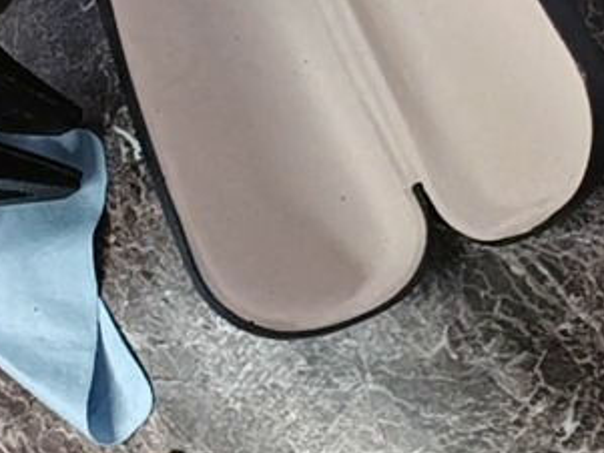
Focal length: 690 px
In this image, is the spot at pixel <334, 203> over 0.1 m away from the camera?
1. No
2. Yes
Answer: 2.
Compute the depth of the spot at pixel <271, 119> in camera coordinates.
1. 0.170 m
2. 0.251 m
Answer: 1.
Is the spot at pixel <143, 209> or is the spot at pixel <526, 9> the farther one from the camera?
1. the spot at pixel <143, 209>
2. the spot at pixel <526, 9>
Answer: 1.
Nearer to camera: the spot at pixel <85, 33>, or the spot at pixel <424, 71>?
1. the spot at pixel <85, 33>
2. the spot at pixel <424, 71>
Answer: 2.
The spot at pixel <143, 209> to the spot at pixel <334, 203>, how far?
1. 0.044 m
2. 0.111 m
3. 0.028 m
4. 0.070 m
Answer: 4.
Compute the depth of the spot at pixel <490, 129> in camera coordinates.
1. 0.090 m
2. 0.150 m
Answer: 2.
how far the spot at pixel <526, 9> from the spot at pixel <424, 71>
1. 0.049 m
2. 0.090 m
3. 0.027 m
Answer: 1.
